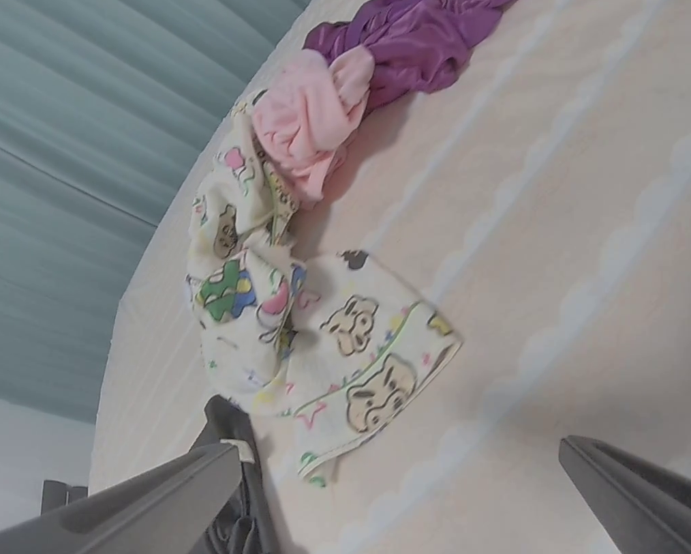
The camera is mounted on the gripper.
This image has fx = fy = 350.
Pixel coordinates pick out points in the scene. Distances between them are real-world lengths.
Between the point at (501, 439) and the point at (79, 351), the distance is 243.1 cm.
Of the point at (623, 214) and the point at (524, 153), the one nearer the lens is the point at (623, 214).
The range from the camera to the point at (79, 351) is 185.8 cm.
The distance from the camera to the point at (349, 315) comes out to 23.6 cm.
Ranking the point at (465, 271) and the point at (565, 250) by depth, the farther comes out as the point at (465, 271).
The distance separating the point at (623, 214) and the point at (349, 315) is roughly 17.1 cm.
